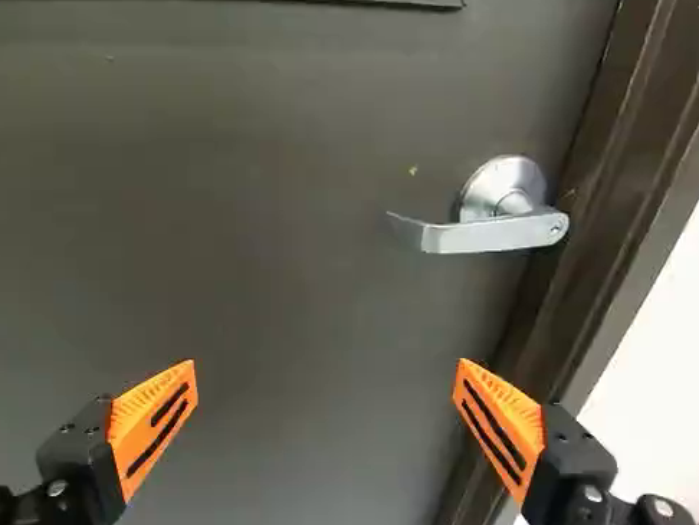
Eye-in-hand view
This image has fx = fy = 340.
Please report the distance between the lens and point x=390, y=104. 29.1 centimetres
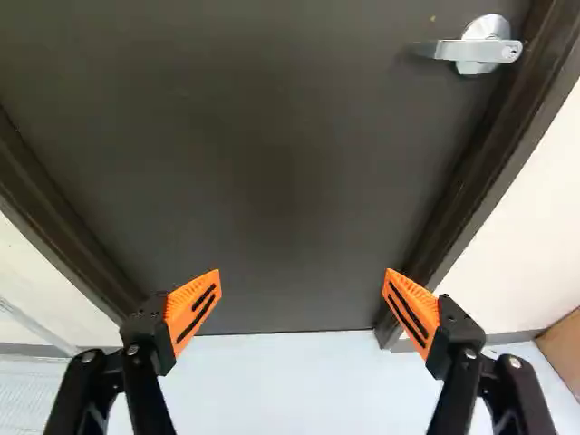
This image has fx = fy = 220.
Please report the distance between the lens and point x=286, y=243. 60.9 centimetres
